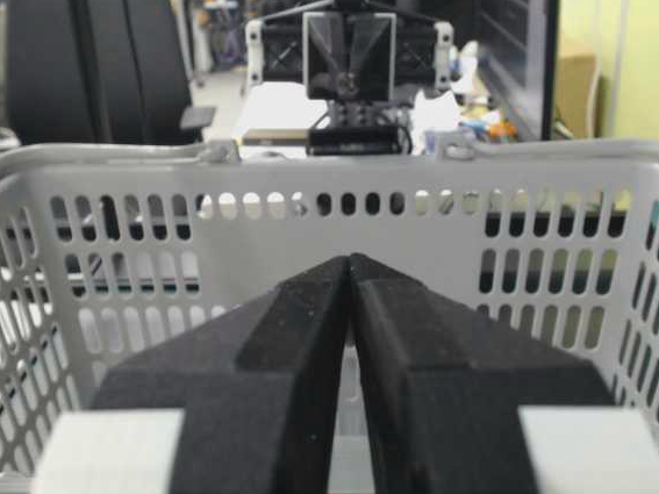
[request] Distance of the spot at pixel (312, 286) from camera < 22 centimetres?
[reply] yes
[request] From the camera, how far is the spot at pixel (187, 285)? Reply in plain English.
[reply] The spot at pixel (187, 285) is at a depth of 43.4 centimetres.
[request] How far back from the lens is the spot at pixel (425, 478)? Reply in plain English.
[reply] The spot at pixel (425, 478) is at a depth of 7.1 centimetres.
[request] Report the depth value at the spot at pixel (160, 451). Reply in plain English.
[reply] The depth at the spot at pixel (160, 451) is 7.6 centimetres.
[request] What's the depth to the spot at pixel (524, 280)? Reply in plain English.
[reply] From the look of it, the spot at pixel (524, 280) is 42.0 centimetres from the camera.
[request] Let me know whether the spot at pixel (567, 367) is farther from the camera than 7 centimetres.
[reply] yes
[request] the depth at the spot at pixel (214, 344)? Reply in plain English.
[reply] Looking through the camera, the spot at pixel (214, 344) is about 9.5 centimetres away.
